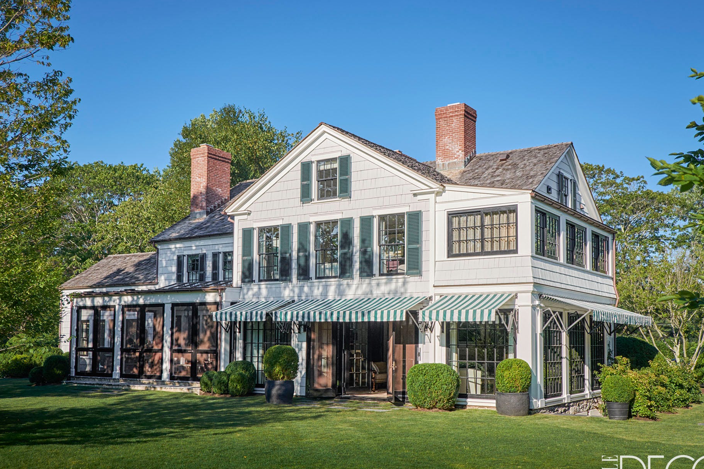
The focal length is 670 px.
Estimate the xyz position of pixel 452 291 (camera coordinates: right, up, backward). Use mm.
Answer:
(3000, -1703, -20013)

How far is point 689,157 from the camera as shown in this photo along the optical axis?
17.7ft

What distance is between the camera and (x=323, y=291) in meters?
22.7

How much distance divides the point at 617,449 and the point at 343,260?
1162 cm

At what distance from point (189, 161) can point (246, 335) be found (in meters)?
29.8

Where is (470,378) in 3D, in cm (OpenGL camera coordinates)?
(351, -425, -1976)

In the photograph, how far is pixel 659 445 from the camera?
42.3 ft

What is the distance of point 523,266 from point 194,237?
1452cm

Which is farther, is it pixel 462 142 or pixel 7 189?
pixel 462 142

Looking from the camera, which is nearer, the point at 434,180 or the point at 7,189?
the point at 7,189

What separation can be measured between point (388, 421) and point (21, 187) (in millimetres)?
11338

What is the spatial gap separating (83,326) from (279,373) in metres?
11.8

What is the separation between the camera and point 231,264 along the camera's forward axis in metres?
26.9

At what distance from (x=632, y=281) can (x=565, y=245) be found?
10.8 metres

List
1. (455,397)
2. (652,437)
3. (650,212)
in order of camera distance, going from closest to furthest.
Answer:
1. (652,437)
2. (455,397)
3. (650,212)

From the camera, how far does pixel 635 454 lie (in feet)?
38.9

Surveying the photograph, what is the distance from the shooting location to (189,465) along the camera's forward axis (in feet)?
35.2

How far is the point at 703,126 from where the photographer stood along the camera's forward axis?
5280 millimetres

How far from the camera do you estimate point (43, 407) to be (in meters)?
19.4

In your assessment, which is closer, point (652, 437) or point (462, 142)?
point (652, 437)

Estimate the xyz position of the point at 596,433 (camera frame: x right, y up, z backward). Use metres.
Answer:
(5.37, -4.38, -14.69)

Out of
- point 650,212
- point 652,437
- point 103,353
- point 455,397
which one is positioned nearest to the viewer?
point 652,437

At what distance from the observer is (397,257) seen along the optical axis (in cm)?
2135
